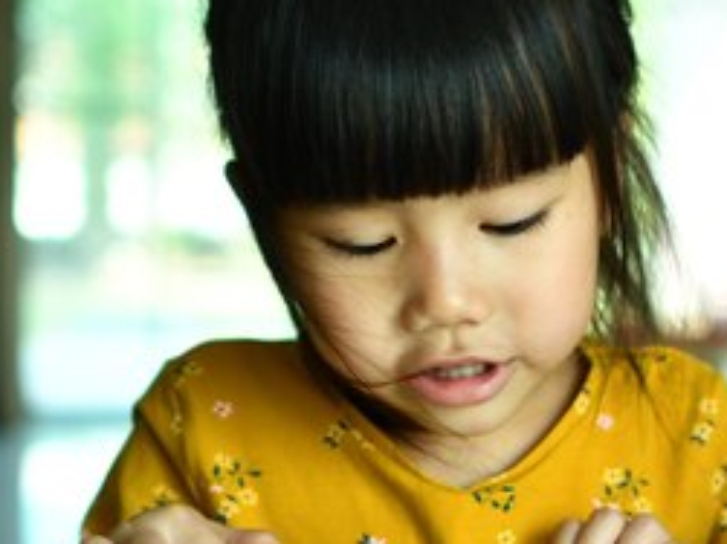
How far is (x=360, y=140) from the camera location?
907 mm

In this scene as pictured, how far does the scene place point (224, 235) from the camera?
4.60 meters

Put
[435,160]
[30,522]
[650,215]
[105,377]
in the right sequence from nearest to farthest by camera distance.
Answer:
[435,160]
[650,215]
[30,522]
[105,377]

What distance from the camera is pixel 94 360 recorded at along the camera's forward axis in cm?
463

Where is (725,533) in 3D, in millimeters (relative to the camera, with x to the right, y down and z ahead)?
(208, 151, 1159)

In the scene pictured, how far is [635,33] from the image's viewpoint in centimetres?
111

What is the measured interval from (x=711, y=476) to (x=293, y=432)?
242mm

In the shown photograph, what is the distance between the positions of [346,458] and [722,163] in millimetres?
3610

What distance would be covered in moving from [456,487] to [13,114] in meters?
3.46

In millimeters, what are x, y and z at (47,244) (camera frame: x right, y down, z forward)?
(-701, -61, 4607)

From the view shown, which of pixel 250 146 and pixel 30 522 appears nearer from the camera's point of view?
pixel 250 146

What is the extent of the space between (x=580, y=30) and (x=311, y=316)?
0.61 feet

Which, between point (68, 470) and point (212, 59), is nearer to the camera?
point (212, 59)

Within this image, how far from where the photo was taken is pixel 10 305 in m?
4.48

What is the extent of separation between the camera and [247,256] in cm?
462

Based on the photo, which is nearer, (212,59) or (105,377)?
(212,59)

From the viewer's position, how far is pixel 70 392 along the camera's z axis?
4.60m

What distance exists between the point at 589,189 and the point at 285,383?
0.25 metres

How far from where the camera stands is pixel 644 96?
1.13 m

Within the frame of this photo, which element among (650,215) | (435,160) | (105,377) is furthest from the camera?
(105,377)

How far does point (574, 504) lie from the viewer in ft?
3.69

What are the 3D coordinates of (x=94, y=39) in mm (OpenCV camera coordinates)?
(-589, -512, 4543)
